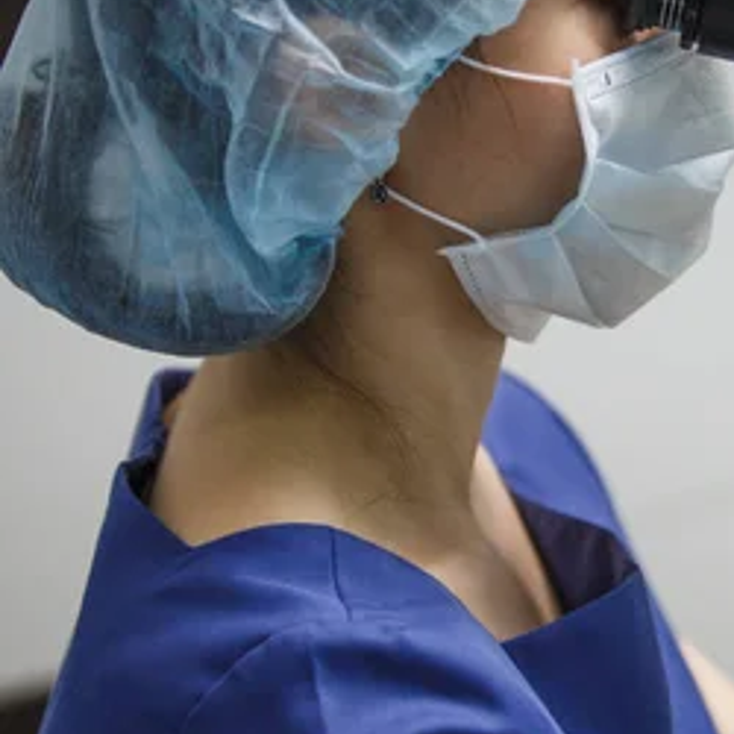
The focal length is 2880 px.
Give me the depth of the white face mask. (Unit: inches)
40.2 inches
